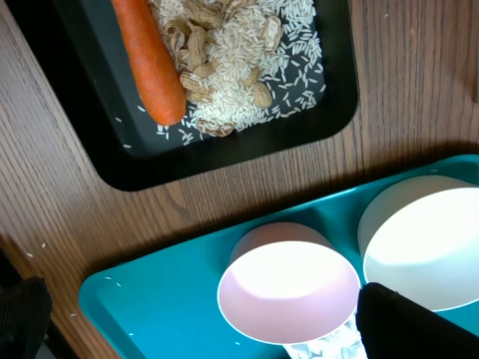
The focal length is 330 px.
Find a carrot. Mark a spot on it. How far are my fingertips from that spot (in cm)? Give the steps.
Where the fingertips would meet: pixel (201, 294), depth ≈ 9.5 cm
Carrot: pixel (156, 75), depth ≈ 21.6 cm
Ahead = object depth - fingertip depth = 21.6 - 9.5 = 12.1 cm
Right of the fingertips ≈ -3.1 cm
Down from the fingertips ≈ -10.3 cm
Distance = √(ahead² + right² + down²) = √(12.1² + (-3.1)² + (-10.3)²) = 16.2 cm
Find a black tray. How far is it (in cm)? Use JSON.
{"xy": [69, 26], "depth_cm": 22.7}
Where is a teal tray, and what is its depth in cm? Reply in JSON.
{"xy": [149, 298], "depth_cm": 34.9}
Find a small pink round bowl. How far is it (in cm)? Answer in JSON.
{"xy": [288, 288], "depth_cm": 32.4}
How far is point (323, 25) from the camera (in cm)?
21.3
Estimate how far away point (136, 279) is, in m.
0.338
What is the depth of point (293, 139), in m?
0.232
